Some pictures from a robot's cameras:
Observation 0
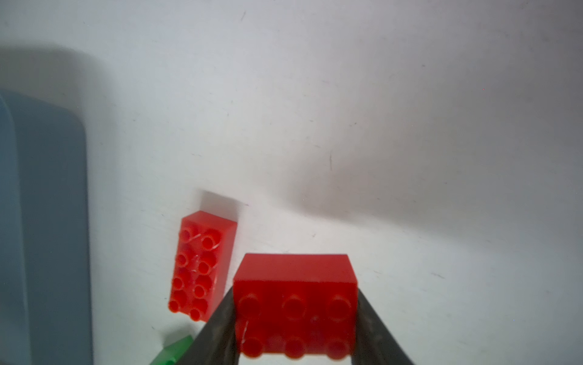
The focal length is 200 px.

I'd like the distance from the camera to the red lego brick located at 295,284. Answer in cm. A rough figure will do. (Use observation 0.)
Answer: 7cm
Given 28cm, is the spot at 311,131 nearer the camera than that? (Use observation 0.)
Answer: yep
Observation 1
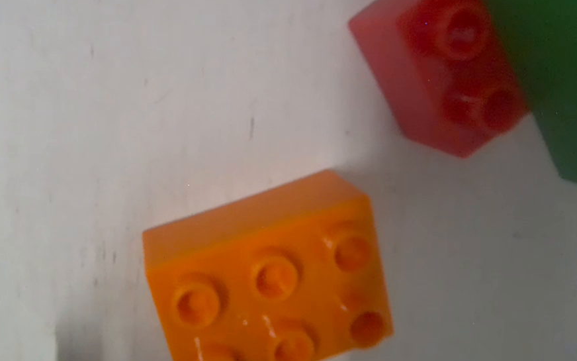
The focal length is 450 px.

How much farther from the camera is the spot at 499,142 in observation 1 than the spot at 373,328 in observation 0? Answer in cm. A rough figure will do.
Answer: 7cm
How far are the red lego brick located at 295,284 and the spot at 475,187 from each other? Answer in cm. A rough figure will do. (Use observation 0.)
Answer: 12cm
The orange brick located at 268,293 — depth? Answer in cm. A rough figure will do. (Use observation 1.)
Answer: 9cm
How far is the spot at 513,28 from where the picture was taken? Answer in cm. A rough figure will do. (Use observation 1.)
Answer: 9cm
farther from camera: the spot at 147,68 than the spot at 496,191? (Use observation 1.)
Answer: nope
